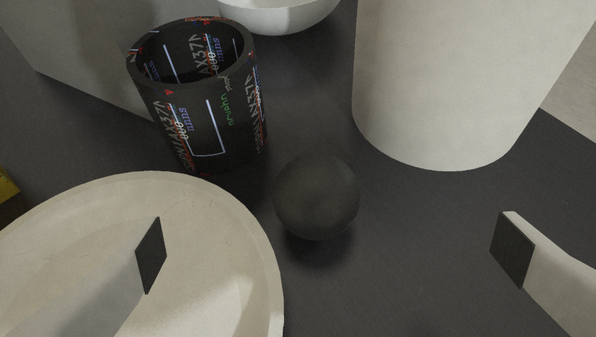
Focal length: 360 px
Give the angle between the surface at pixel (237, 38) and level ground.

90 degrees

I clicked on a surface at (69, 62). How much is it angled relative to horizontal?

90 degrees

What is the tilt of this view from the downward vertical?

38 degrees

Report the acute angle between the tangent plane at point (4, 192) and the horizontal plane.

90 degrees

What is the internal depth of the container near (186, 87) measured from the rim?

53 millimetres

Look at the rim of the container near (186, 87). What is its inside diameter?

51 millimetres

